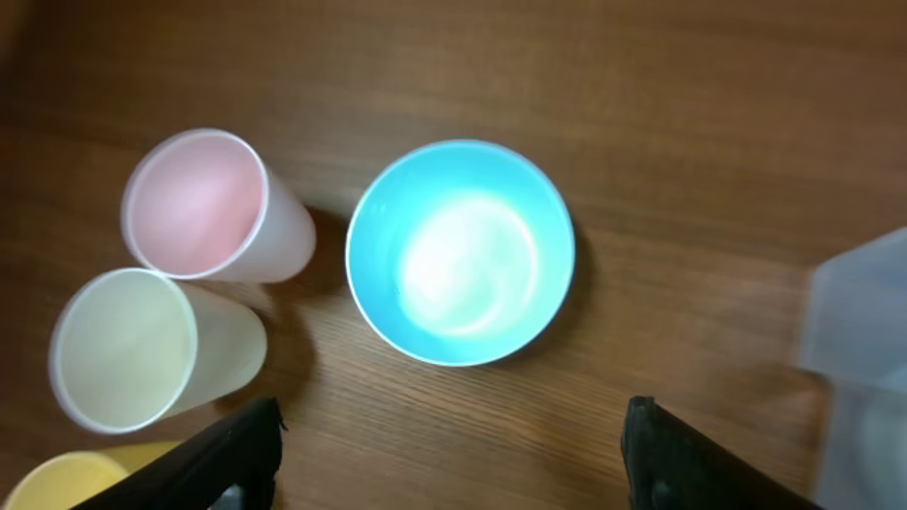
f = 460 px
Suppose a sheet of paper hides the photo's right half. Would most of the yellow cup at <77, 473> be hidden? No
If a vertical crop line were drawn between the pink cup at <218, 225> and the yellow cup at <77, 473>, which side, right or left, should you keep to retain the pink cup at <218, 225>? Right
